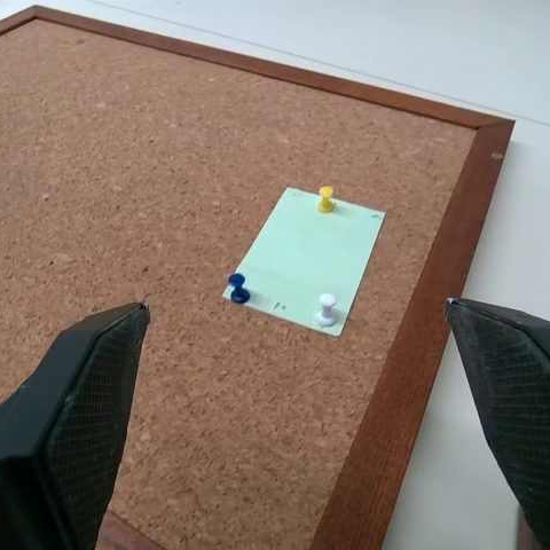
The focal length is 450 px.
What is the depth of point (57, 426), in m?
0.06
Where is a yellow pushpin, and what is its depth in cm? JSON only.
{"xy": [327, 201], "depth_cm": 21.3}
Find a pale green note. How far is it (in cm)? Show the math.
Position in the image: (313, 258)
Opposite edges: (256, 237), (362, 276)
Size in pixels = √((362 − 256)² + (276 − 237)²) = 113 px
Actual size ≈ 5.1 cm
Distance = focal length × actual size ÷ size in pixels = 450 × 5.1 ÷ 113 = 20.3 cm
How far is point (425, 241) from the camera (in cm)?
20.5
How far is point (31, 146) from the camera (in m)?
0.25
